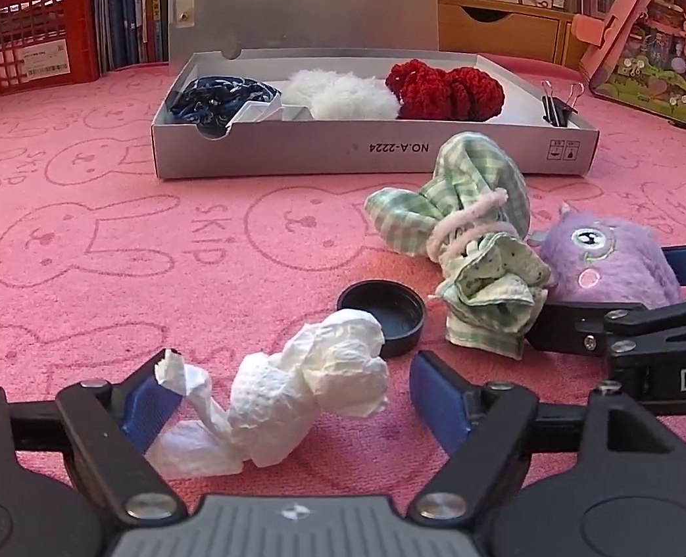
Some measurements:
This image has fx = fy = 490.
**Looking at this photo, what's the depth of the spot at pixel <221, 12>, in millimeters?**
about 482 millimeters

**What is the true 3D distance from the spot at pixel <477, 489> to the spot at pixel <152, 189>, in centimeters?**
about 25.6 centimeters

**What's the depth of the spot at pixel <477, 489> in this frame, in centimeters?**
about 6.7 centimeters

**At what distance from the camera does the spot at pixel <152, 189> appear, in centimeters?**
about 27.0 centimeters

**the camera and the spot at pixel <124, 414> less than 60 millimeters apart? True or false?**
false

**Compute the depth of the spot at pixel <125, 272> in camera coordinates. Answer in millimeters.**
about 207 millimeters

